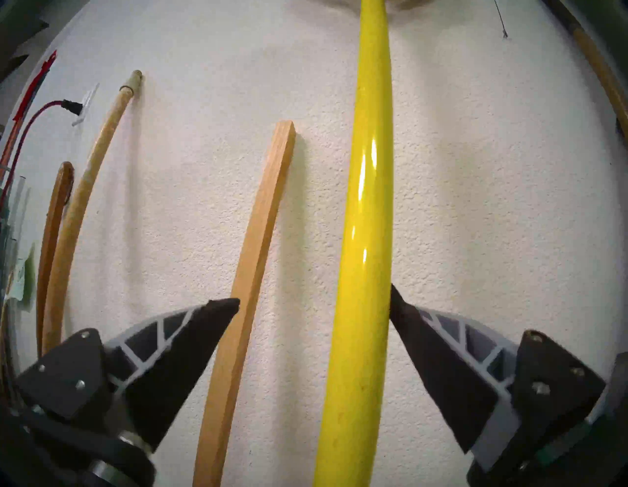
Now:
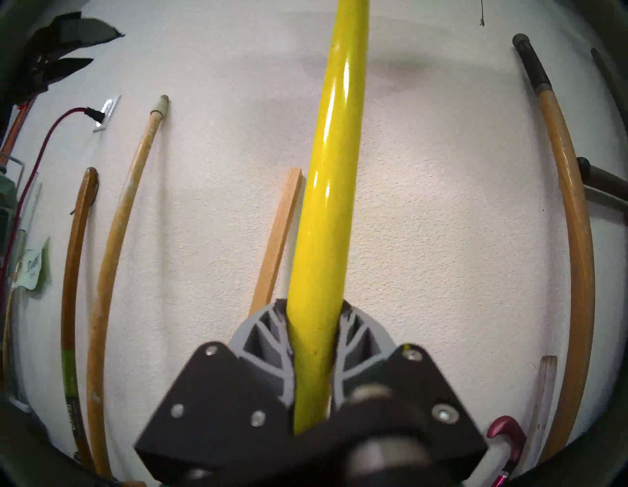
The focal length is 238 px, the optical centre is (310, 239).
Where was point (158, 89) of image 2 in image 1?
[133, 66]
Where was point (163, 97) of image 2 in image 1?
[135, 72]
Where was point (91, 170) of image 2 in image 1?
[66, 165]
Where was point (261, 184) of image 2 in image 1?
[245, 152]
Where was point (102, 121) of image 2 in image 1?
[80, 112]
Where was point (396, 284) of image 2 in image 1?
[441, 275]
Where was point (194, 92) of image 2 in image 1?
[170, 63]
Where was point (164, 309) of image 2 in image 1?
[134, 321]
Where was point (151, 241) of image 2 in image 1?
[119, 237]
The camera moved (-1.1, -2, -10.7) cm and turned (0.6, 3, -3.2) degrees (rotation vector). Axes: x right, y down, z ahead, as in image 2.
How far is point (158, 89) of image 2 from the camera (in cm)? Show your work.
In image 1: (133, 66)
Lens distortion: too large to triangulate
Depth ≈ 52.4 cm
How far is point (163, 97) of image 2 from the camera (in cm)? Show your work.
In image 1: (135, 72)
Lens distortion: too large to triangulate
Depth ≈ 48.5 cm
